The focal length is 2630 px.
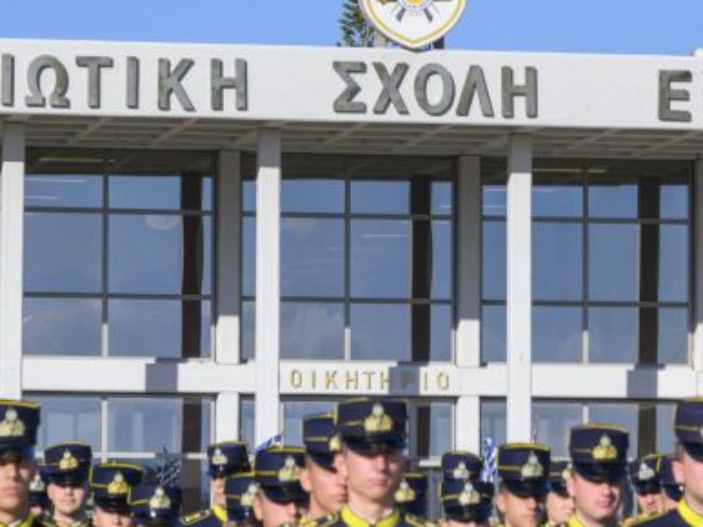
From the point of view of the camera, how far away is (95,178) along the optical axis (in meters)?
35.9

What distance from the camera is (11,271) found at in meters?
31.9

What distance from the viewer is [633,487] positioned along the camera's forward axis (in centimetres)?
1459

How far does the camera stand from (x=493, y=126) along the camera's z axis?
32666 millimetres

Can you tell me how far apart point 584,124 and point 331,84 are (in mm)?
3228

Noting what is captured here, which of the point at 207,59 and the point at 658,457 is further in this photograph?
the point at 207,59

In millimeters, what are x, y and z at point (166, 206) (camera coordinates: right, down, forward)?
(-2527, -781, 35959)

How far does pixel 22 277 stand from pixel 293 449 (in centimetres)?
2063

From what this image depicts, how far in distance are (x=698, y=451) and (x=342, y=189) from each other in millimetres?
26603

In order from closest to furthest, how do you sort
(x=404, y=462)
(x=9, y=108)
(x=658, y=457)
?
1. (x=404, y=462)
2. (x=658, y=457)
3. (x=9, y=108)

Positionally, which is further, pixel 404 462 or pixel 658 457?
pixel 658 457

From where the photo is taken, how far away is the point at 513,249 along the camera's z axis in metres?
33.0

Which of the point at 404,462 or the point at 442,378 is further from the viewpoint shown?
the point at 442,378

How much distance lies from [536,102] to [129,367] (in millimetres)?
6461

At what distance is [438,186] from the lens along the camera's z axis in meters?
36.5

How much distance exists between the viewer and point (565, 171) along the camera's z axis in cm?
3679

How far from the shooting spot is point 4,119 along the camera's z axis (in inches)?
1265

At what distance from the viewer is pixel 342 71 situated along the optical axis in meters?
32.2

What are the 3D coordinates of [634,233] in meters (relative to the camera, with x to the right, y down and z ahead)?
(3.98, -0.42, 36.96)

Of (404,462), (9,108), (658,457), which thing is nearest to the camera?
(404,462)

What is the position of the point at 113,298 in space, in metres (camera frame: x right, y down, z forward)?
(-3.21, 0.48, 35.60)

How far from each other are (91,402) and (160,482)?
21.7 m

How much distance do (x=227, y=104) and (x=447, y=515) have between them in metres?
18.2
